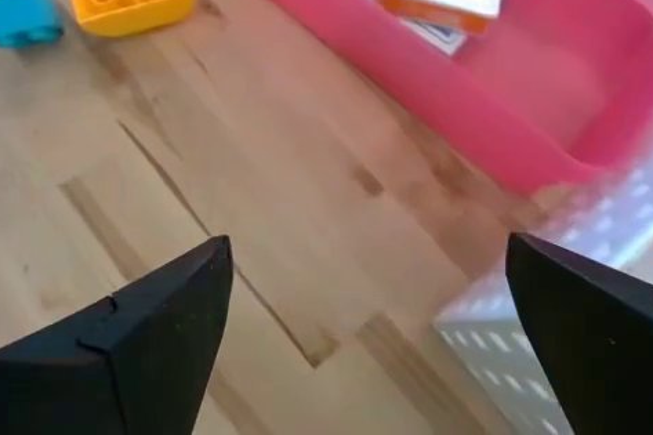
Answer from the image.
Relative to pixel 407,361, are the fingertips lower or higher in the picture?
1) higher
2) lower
1)
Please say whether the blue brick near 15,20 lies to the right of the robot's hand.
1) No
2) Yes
1)
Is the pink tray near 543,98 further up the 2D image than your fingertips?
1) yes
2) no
1)
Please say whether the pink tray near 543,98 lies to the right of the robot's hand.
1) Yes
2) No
1)
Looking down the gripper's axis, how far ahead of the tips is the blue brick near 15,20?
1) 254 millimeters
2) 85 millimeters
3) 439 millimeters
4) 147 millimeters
4)
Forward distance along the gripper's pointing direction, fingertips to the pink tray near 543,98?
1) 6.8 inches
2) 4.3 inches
1)
